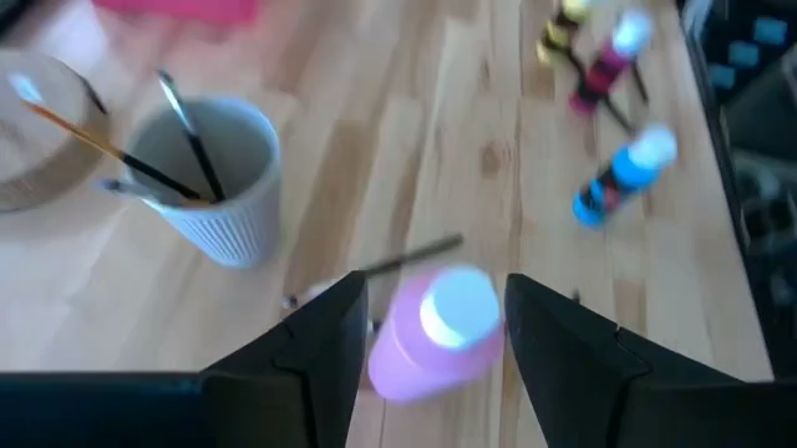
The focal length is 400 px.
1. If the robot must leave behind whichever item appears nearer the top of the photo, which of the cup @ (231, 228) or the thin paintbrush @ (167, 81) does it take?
the cup
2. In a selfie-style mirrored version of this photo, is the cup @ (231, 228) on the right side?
yes
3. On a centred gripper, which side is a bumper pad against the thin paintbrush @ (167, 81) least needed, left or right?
right
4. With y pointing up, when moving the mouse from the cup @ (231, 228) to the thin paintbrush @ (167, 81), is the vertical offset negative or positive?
positive
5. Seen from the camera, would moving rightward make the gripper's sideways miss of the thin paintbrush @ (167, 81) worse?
yes
